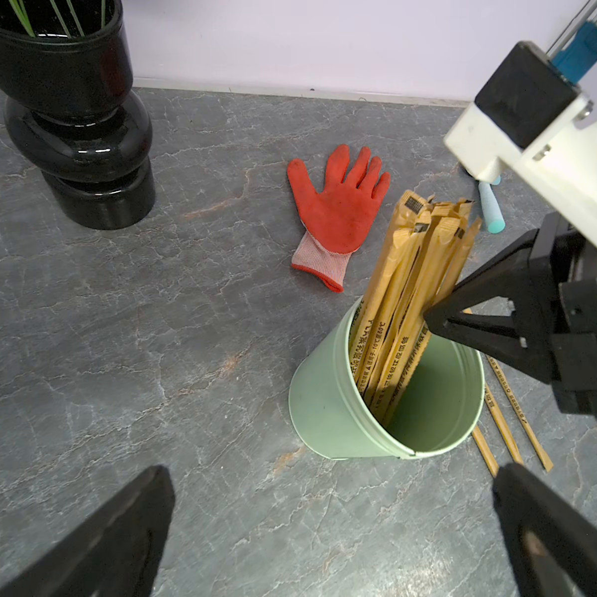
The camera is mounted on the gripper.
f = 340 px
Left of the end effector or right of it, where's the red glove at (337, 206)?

Pretty sure it's right.

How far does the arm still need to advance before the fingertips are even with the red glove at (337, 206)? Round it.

Roughly 38 centimetres.

